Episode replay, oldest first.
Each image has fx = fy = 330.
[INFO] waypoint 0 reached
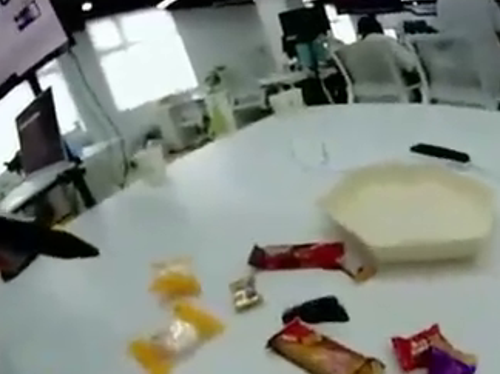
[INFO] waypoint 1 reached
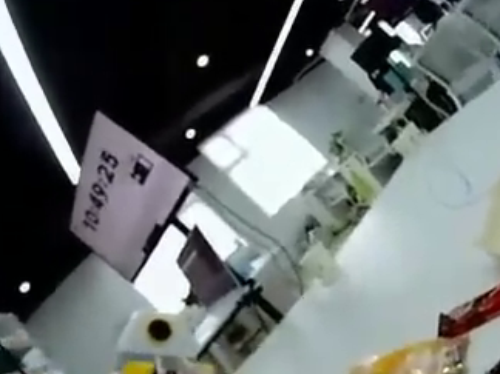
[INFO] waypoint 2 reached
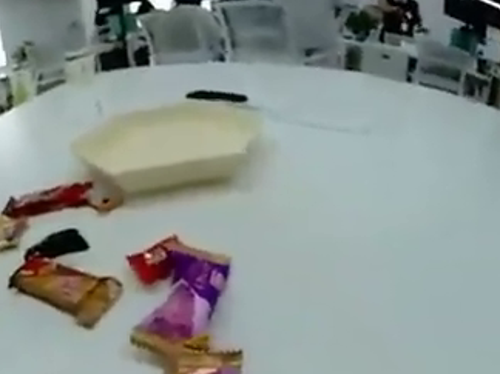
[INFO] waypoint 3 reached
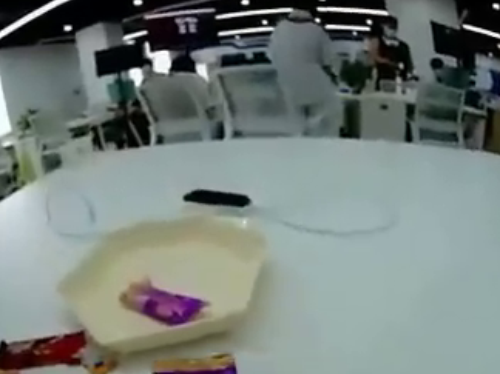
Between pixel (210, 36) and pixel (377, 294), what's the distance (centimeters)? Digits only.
281.9
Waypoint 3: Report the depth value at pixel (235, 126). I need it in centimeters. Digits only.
195.5
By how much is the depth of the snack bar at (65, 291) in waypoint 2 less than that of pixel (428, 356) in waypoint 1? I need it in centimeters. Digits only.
7.3
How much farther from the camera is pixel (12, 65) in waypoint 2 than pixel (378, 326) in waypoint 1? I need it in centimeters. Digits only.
271.9
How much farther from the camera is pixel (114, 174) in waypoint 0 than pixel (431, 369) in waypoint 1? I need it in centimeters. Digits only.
205.4
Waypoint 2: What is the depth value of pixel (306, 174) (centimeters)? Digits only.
32.3
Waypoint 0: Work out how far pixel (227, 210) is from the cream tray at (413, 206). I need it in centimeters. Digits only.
26.7
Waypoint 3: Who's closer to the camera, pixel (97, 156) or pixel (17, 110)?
pixel (97, 156)
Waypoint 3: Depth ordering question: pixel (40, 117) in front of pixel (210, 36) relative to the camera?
No
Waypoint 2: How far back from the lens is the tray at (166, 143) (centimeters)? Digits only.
37.9
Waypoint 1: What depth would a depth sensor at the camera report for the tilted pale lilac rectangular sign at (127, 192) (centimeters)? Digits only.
92.9
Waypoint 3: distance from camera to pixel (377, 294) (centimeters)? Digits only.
28.6
